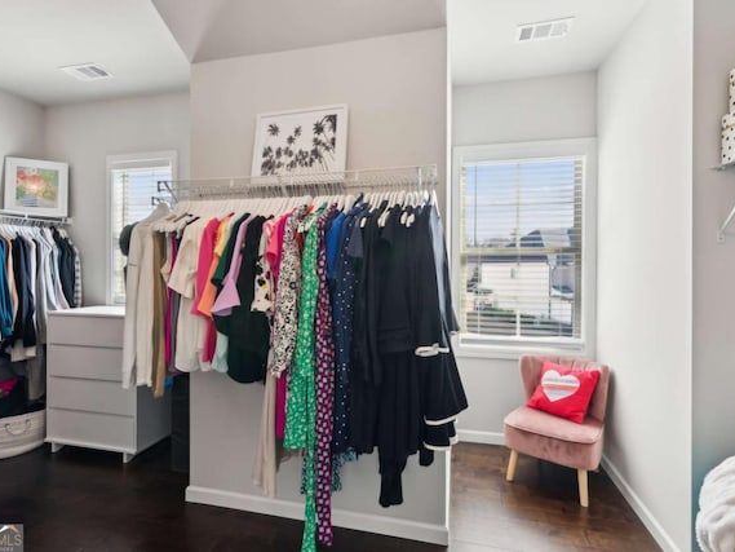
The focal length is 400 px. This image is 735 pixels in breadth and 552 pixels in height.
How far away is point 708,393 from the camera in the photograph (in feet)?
5.64

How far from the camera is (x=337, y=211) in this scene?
181cm

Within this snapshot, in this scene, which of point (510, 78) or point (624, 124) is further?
point (510, 78)

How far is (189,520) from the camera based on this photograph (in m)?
2.12

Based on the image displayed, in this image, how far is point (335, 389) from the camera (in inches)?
66.6

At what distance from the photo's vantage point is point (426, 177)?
1975mm

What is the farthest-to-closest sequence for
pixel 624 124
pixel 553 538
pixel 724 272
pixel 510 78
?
1. pixel 510 78
2. pixel 624 124
3. pixel 553 538
4. pixel 724 272

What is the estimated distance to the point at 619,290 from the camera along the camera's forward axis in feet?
8.26

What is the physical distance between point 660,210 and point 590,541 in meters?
1.67

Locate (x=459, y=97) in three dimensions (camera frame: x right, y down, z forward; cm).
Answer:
(71, -139, 316)

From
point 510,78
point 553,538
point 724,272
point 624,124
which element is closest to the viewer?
point 724,272

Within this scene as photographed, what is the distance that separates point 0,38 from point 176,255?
2.07 metres

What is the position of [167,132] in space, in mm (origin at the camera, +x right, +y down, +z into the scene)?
(-1704, -1217, 3350)

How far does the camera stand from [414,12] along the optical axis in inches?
76.6

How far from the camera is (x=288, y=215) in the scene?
5.88 feet

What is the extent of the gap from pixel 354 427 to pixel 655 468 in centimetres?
159

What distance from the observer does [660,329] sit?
202 cm

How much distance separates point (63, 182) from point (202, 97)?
2.06 meters

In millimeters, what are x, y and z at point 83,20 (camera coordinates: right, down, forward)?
(-1695, -1523, 2332)

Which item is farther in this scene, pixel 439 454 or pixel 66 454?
pixel 66 454

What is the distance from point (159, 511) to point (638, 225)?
309 cm

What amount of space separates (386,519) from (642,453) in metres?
1.41

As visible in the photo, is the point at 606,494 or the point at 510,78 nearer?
the point at 606,494
